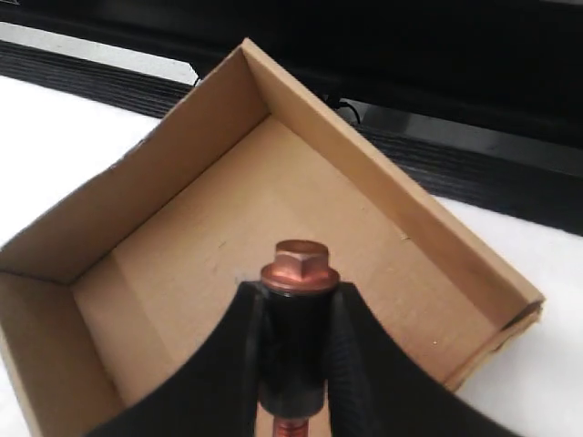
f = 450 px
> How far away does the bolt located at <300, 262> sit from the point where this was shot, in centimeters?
The bolt located at <300, 262> sits about 10.1cm away.
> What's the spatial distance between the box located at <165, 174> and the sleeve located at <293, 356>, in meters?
0.133m
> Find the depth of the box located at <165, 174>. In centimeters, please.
Approximately 20.9cm.
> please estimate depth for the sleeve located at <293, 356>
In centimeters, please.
That's 10.1cm.
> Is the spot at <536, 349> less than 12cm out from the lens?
No
